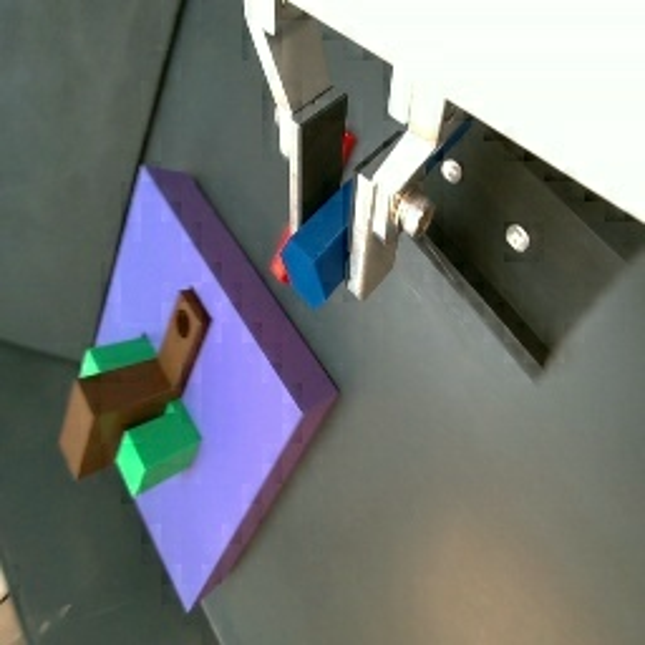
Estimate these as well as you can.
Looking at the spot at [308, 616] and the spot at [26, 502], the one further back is the spot at [26, 502].
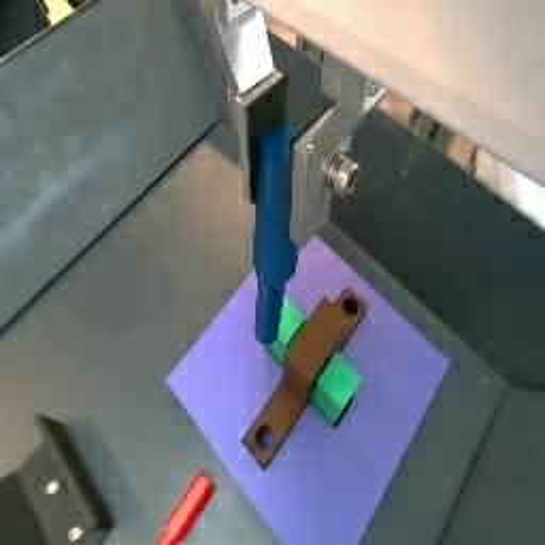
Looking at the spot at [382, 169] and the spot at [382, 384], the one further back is the spot at [382, 169].
